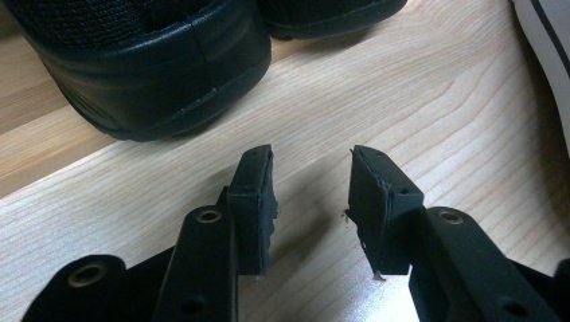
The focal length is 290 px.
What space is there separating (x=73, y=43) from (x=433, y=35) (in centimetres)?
16.7

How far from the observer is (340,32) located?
12.9 cm

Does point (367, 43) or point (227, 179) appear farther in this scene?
point (367, 43)

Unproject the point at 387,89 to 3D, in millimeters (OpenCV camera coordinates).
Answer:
(51, -36, 145)

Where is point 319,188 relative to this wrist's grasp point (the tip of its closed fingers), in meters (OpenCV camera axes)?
(0.005, 0.004, 0.010)

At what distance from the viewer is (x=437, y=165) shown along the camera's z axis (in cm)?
13.0

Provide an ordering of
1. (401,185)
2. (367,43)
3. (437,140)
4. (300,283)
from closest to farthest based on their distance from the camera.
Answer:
(401,185) < (300,283) < (437,140) < (367,43)

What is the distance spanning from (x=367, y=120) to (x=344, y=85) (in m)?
0.022

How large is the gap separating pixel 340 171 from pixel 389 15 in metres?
0.076

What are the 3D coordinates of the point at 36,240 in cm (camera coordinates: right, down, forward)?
(-9.4, 3.0, 11.0)

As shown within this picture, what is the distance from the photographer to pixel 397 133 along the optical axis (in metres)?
0.136

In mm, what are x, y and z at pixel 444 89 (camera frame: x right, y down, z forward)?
(81, -37, 147)

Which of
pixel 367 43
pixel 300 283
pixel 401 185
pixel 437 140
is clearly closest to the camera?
pixel 401 185

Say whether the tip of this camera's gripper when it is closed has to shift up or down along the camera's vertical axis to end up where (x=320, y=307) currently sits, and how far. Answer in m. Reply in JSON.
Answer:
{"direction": "down", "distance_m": 0.046}

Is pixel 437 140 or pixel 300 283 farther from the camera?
pixel 437 140

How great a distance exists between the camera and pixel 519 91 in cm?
14.8

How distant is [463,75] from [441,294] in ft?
0.428

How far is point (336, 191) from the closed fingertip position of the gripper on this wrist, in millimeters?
16

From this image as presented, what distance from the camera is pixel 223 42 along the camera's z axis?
9.3 centimetres

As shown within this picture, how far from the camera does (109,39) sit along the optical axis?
0.077 metres

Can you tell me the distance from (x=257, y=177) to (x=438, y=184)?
88mm

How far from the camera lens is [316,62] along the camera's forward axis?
0.493 feet

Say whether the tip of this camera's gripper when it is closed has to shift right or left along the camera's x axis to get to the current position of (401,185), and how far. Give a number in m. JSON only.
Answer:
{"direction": "right", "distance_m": 0.020}

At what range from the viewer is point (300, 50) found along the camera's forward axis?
153 millimetres

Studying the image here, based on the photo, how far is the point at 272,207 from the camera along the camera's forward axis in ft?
0.300

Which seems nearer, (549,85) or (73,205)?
(73,205)
